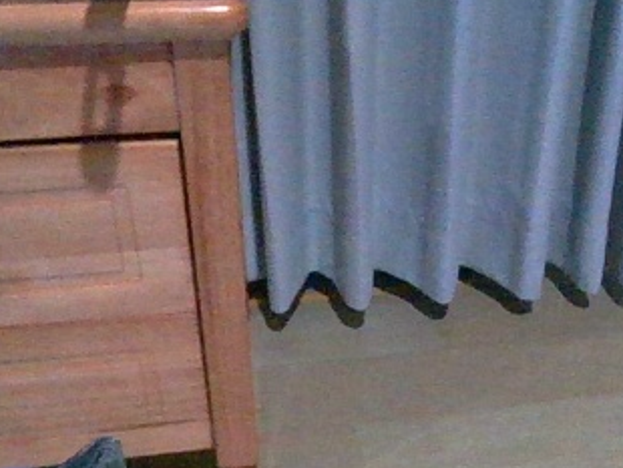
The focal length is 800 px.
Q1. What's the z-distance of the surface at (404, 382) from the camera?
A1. 39.5 inches

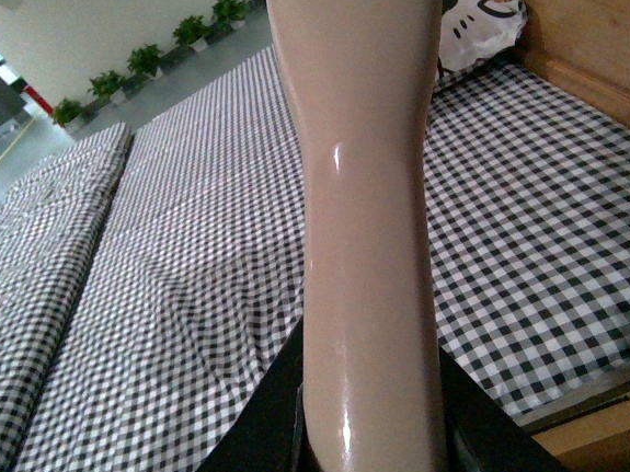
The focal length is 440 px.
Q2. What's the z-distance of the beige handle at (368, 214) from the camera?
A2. 3.0 inches

